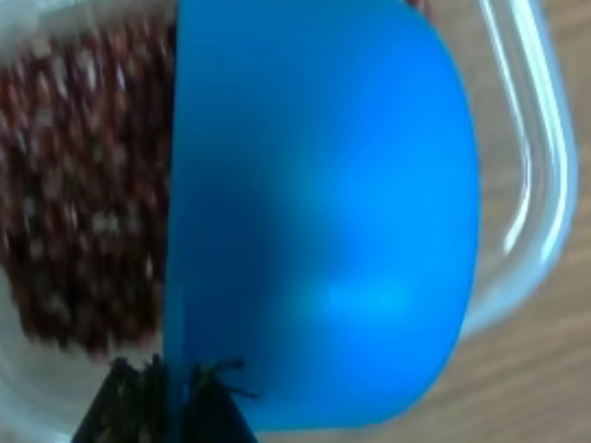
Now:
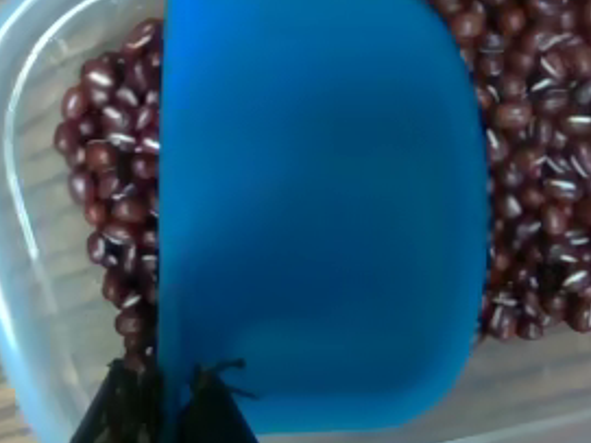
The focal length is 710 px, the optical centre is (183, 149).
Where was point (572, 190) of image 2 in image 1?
hidden
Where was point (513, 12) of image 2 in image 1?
hidden
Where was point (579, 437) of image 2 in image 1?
hidden
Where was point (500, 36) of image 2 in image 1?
hidden
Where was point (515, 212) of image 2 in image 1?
hidden
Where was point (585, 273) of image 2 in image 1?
hidden
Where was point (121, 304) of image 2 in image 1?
[15, 275]
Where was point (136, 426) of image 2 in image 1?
on the gripper
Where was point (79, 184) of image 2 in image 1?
out of view
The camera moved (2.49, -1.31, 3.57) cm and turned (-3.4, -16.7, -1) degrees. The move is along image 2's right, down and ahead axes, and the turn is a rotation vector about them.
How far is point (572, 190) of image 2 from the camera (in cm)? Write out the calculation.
In image 1: hidden, so can't triangulate
Depth by eye: about 14.4 cm
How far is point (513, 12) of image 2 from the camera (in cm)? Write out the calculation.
In image 1: hidden, so can't triangulate
Depth by eye: about 14.4 cm
